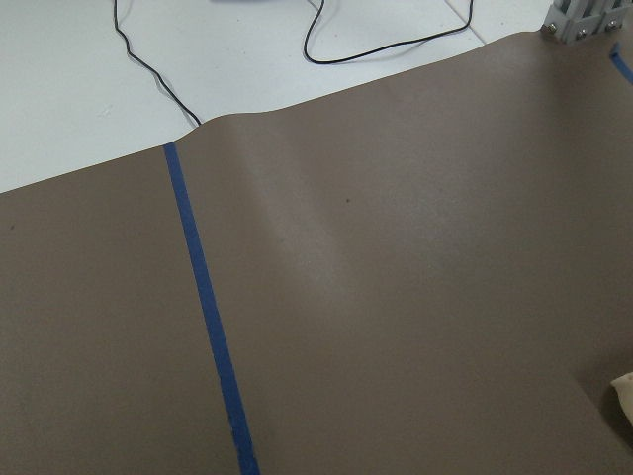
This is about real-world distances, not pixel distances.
d(pixel column 301, row 178, pixel column 226, row 449): 20.2 centimeters.
measured depth of pixel column 103, row 20: 68.4 centimeters.
pixel column 459, row 105 depth value: 39.7 centimeters.
